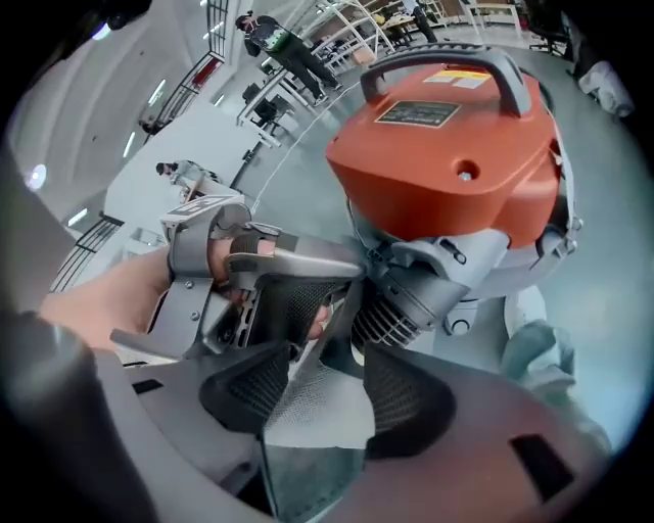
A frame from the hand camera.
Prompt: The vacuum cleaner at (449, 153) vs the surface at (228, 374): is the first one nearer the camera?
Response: No

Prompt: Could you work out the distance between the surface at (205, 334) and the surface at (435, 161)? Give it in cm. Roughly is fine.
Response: 17cm

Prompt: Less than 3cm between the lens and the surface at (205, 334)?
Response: No

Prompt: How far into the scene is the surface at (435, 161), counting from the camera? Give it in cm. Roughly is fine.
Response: 6cm

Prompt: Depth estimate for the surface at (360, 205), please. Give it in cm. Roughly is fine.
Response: 14cm

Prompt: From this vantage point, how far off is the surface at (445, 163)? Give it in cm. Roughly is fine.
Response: 6cm

